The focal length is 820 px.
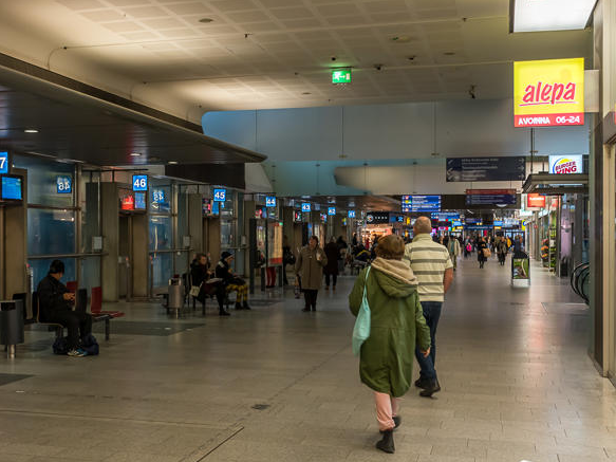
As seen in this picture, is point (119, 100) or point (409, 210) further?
point (409, 210)

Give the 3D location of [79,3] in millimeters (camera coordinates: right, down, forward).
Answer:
(-2769, -2753, 9929)

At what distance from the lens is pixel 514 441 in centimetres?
658

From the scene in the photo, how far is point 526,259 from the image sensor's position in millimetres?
29242

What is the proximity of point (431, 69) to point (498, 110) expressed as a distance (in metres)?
9.92

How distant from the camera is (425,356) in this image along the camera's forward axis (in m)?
8.30

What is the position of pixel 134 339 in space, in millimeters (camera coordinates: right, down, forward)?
(-2751, 1727, 12870)

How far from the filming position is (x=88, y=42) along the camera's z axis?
1176 centimetres

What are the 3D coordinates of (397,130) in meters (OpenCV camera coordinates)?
(2.53, -2.84, 23.81)

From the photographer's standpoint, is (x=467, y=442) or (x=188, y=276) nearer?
(x=467, y=442)

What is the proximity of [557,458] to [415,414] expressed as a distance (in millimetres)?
1651

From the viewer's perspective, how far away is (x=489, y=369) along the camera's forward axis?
10.2 metres

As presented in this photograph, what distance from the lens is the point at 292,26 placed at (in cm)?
1129

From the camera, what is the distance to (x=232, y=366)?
10244mm

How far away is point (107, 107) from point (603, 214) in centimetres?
644

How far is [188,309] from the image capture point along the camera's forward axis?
61.2ft

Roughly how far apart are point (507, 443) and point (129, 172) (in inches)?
608

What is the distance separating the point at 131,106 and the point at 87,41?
2812 millimetres

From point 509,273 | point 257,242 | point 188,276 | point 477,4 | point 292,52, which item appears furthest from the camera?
point 509,273

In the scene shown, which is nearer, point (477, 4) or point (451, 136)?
point (477, 4)

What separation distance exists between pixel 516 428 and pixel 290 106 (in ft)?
38.9

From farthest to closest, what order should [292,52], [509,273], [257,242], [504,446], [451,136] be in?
[509,273] → [257,242] → [451,136] → [292,52] → [504,446]

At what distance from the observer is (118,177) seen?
20.2 metres
